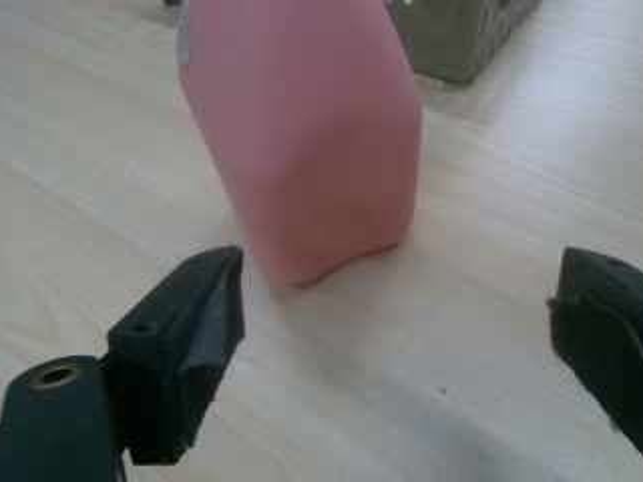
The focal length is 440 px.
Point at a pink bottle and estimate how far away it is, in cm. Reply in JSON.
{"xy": [296, 77], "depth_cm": 11.1}
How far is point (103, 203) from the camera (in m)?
0.211
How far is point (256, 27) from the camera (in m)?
0.105
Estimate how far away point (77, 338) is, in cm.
16.8
